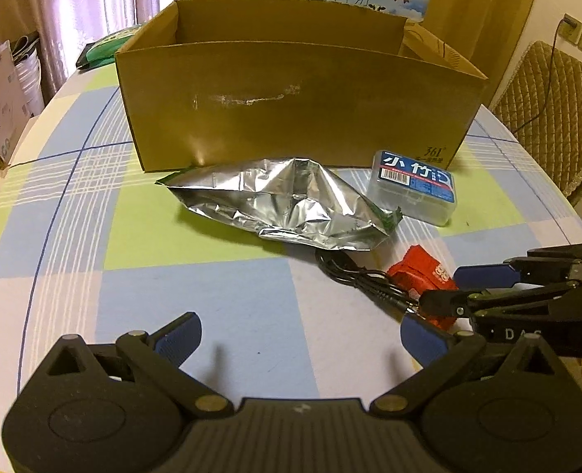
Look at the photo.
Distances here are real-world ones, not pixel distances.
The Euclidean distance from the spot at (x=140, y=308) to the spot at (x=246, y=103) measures 7.1 inches.
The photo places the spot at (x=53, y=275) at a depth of 8.0 inches.
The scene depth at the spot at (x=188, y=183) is 8.5 inches.
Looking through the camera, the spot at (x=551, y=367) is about 2.3 inches away.
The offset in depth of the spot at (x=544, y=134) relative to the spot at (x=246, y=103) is 16.6 inches.
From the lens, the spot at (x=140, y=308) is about 7.8 inches away.
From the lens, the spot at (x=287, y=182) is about 9.0 inches away.
